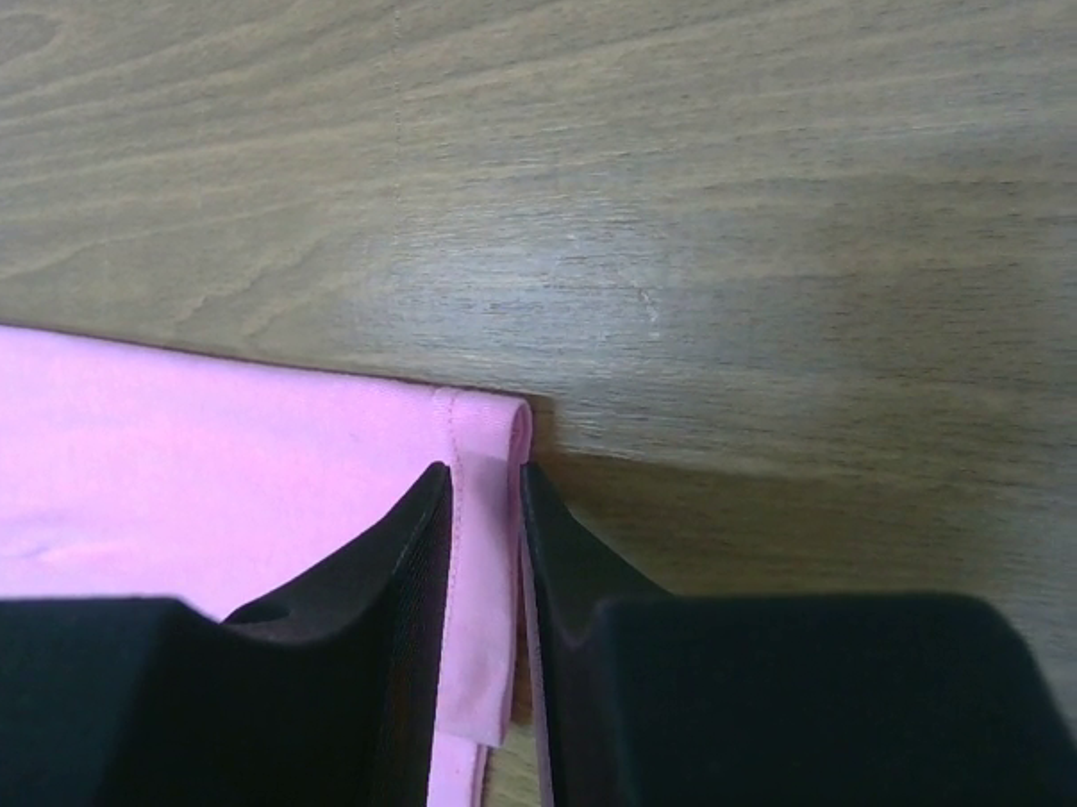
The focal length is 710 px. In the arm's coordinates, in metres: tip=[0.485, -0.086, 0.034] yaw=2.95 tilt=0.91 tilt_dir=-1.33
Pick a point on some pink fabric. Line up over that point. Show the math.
Pink fabric: pixel (102, 466)
Where the gripper would land: (500, 472)
Offset right in the picture ≈ -0.159 m
Offset up in the picture ≈ -0.014 m
Picture right, in the arm's axes = (cos(yaw), sin(yaw)) = (cos(2.95), sin(2.95)) = (-0.982, 0.190)
Picture up, in the arm's axes = (-sin(yaw), cos(yaw)) = (-0.190, -0.982)
Move = offset right · picture right + offset up · picture up = -0.159 · (-0.982, 0.190) + (-0.014) · (-0.190, -0.982) = (0.159, -0.016) m
Goal = tip + move = (0.485, -0.086) + (0.159, -0.016) = (0.644, -0.102) m
Length of the move = √(0.159² + (-0.016)²) = 0.160 m
Already lined up (within 0.02 m)? 0.160 ≥ 0.02, so no
